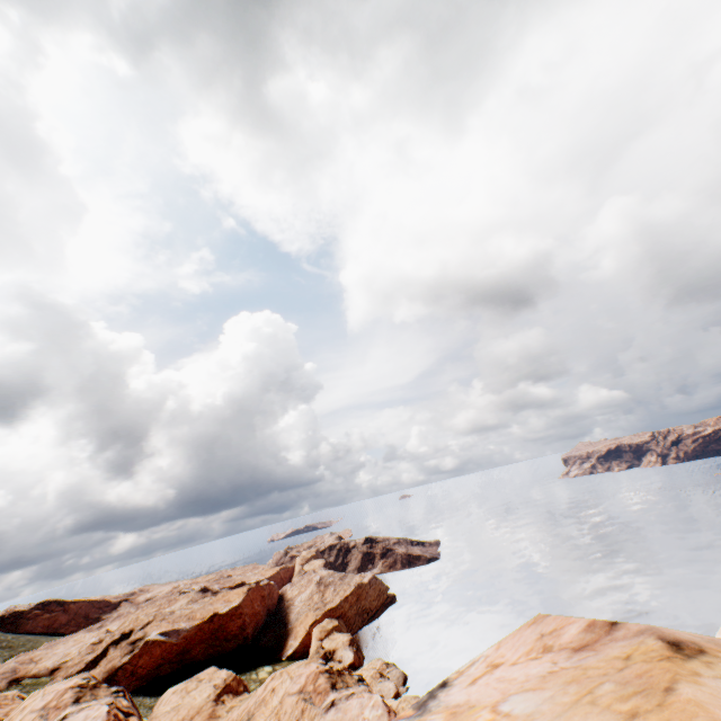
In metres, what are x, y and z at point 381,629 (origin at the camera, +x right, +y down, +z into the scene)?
(3.82, 49.24, 66.06)

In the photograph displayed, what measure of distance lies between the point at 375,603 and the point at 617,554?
50062 millimetres

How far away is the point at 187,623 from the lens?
58344mm

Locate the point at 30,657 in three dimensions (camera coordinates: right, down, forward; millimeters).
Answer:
(-53815, 48480, 58875)

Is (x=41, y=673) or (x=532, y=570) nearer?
(x=41, y=673)

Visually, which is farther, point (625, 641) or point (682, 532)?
point (682, 532)

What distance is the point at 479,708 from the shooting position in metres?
4.34

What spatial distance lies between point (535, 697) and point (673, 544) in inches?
3791

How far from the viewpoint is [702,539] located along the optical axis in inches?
2783

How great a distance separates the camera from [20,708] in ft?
122

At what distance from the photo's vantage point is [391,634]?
62812 mm

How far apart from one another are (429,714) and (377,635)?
7321 cm

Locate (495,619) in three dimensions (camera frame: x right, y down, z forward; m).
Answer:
(22.09, 42.43, 59.16)

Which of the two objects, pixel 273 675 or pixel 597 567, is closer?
pixel 273 675

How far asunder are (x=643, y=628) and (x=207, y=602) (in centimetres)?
8593

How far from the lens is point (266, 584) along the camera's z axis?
7831cm

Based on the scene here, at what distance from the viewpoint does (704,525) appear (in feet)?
254

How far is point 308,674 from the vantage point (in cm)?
3603

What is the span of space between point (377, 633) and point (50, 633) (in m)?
69.8

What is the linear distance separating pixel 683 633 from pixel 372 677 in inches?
2161

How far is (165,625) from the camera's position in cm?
5703

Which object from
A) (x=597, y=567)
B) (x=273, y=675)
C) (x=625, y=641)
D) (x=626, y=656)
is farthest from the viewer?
(x=597, y=567)

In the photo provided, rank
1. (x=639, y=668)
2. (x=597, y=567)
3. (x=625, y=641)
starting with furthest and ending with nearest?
(x=597, y=567) → (x=625, y=641) → (x=639, y=668)
